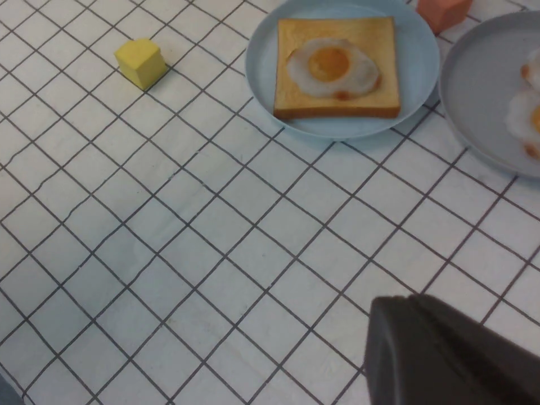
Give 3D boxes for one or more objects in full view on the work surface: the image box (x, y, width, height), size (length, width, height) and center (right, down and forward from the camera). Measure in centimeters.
yellow cube: [114, 39, 52, 51]; [4.0, 4.0, 4.1]; [-14.0, -15.0, 54.8] cm

